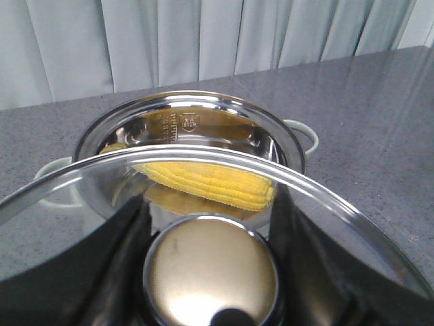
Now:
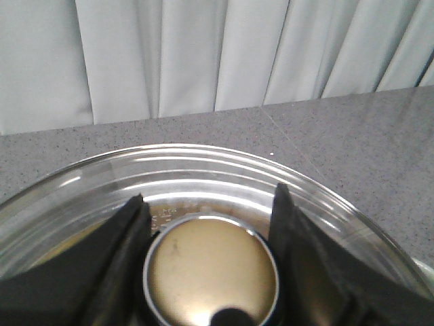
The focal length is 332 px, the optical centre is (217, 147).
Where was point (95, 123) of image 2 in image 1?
[116, 92]
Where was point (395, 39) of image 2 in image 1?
[328, 19]
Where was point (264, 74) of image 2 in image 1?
[232, 51]
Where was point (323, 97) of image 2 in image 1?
[279, 66]
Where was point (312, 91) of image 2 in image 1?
[270, 62]
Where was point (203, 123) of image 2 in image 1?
[191, 88]
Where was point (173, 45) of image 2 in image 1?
[166, 33]
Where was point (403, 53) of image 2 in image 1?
[336, 30]
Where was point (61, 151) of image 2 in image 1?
[96, 109]
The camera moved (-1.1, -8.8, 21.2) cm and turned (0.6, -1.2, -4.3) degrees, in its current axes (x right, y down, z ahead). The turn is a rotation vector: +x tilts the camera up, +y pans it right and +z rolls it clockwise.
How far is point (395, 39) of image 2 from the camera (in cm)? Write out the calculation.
Match in image 1: (328, 19)
Lens distortion: small
Without the rotation = (328, 19) rotated by (-0.6, 1.2, 4.3) degrees = (345, 31)
Shift in x = 345 - 395 = -50 px
Pixels from centre = 345 - 217 = 128 px
Depth = (focal length * move right - pixels from centre * move ahead) / shift = (332 * (-1.1) - 128 * 21.2) / (-50) = (-365.2 - 2713.6) / (-50) = -3078.8 / (-50) = 61.6 cm
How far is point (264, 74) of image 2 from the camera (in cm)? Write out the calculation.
Match in image 1: (232, 51)
Lens distortion: small
Without the rotation = (232, 51) rotated by (-0.6, 1.2, 4.3) degrees = (246, 56)
Shift in x = 246 - 264 = -18 px
Pixels from centre = 246 - 217 = 29 px
Depth = (focal length * move right - pixels from centre * move ahead) / shift = (332 * (-1.1) - 29 * 21.2) / (-18) = (-365.2 - 614.8) / (-18) = -980 / (-18) = 54.4 cm
